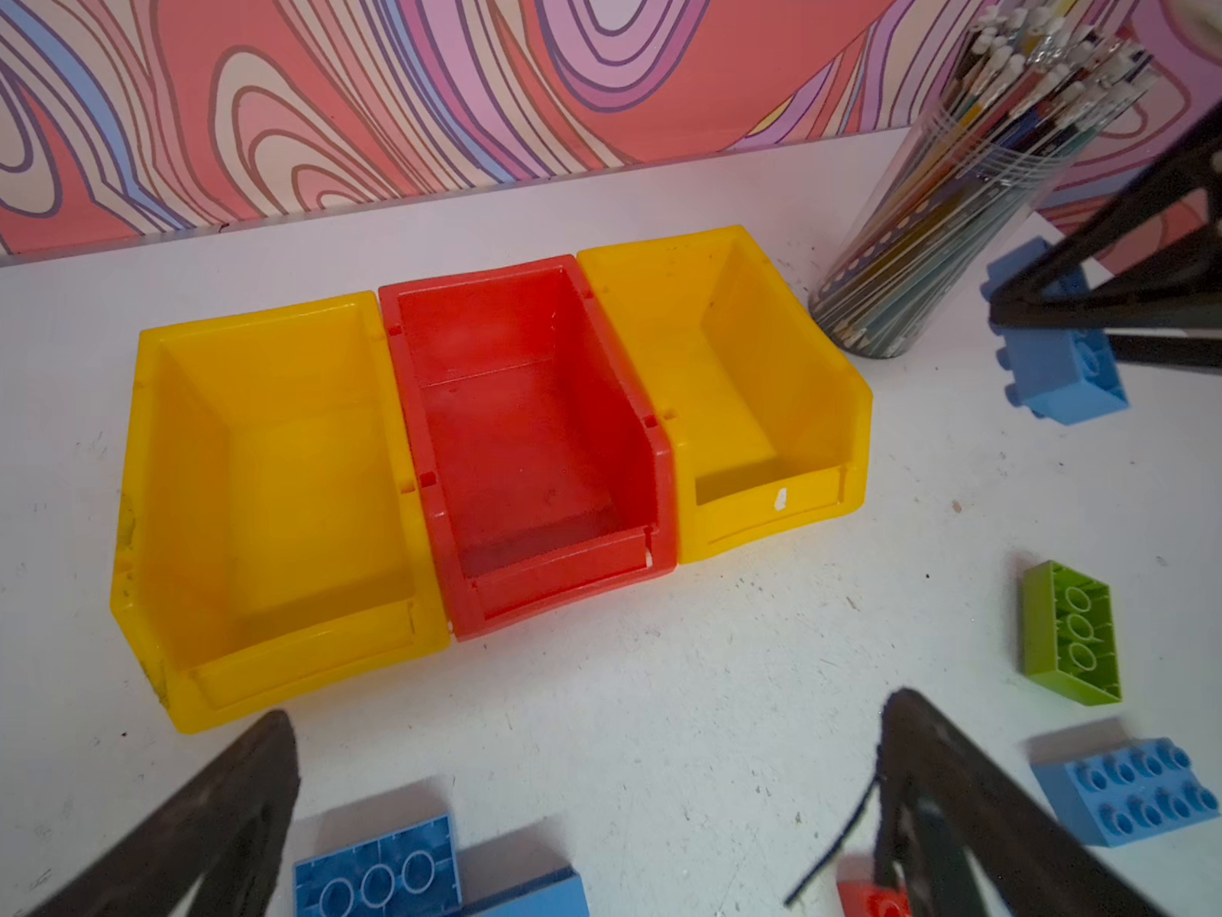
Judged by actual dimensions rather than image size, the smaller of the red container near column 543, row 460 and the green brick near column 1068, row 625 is the green brick.
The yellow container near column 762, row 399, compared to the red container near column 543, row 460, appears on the right side in the image.
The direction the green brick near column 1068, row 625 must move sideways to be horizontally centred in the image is left.
